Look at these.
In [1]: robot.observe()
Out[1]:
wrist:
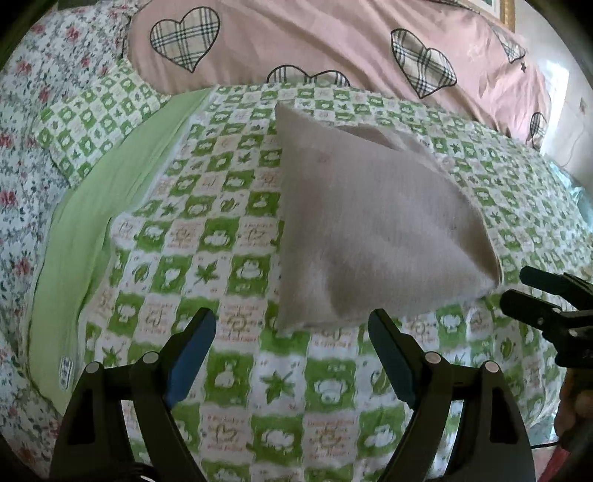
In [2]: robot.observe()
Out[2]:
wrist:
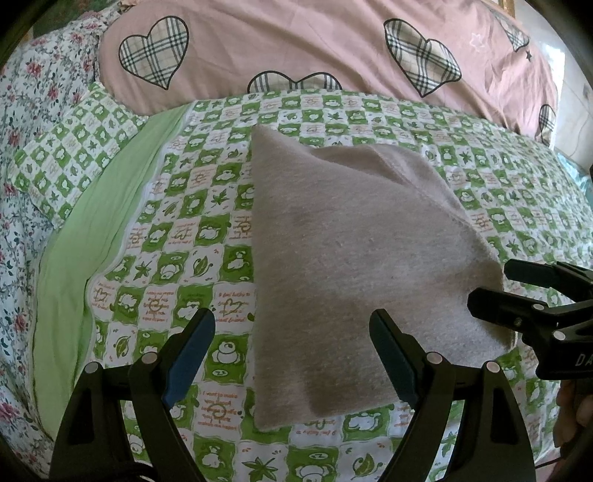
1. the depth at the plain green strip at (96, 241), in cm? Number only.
26.1
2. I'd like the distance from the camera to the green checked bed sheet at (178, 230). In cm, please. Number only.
26.2
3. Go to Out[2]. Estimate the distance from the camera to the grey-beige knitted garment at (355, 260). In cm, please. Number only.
15.1
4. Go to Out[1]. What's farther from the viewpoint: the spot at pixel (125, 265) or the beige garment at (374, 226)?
spot at pixel (125, 265)
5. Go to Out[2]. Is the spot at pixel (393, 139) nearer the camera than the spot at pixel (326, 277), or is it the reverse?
spot at pixel (326, 277)
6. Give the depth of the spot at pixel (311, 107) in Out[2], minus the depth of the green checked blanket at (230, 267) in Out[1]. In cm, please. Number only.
15.9
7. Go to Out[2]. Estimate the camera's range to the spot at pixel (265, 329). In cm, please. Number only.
14.2
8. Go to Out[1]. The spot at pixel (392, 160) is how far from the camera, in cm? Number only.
22.7
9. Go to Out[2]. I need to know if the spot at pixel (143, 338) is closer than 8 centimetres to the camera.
No.
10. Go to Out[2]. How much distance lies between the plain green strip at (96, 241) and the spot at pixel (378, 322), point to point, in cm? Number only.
38.5
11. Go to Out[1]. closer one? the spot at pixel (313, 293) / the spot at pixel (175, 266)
spot at pixel (313, 293)
